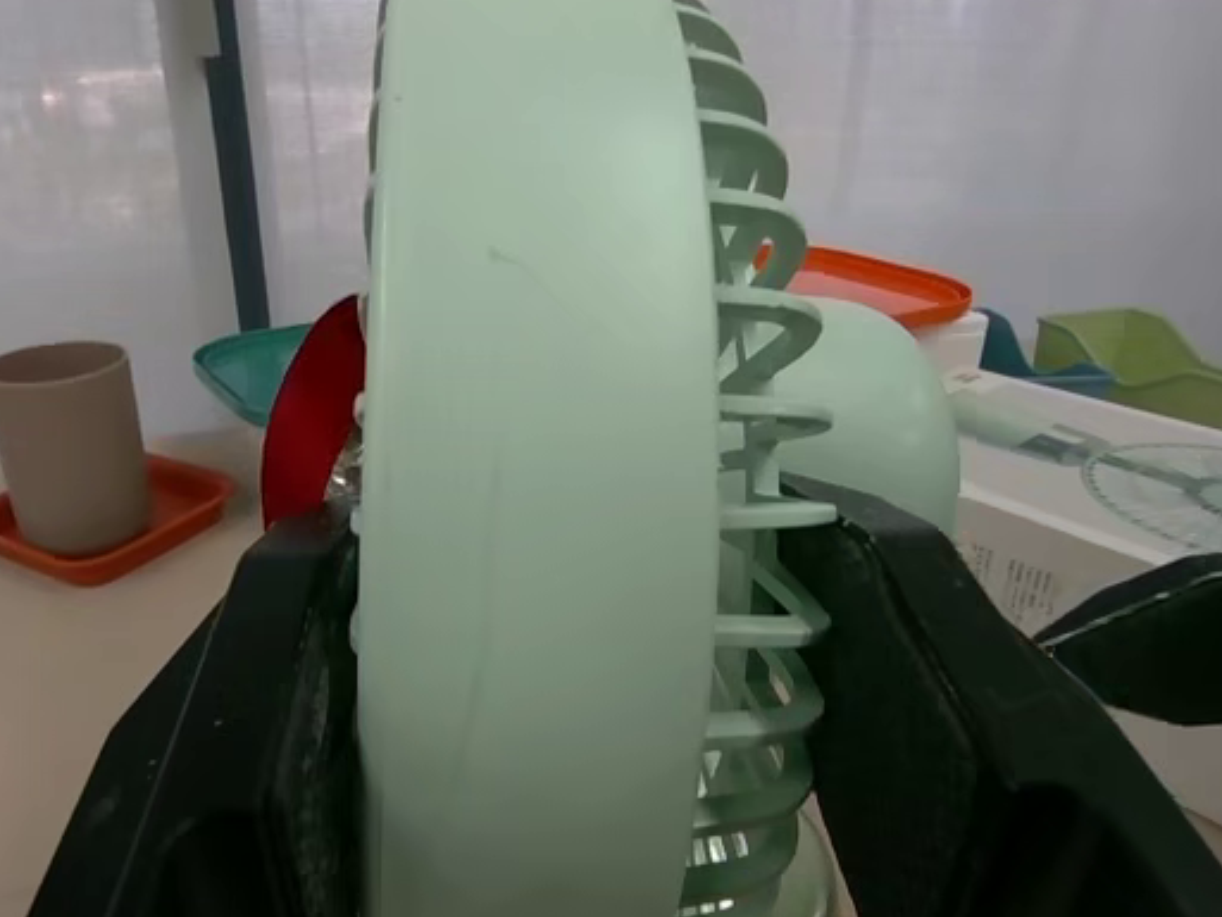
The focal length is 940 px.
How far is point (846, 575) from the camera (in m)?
0.075
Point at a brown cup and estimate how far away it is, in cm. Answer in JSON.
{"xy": [60, 401], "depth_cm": 45.3}
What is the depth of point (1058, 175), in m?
0.898
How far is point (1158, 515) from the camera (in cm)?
34.4
